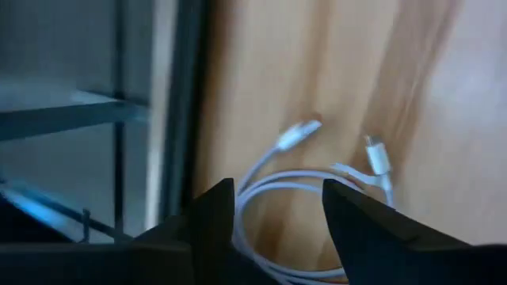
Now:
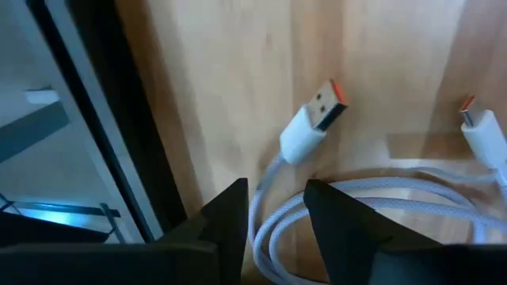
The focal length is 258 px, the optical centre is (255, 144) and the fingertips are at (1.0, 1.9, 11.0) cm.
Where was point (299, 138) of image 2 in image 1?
[292, 137]
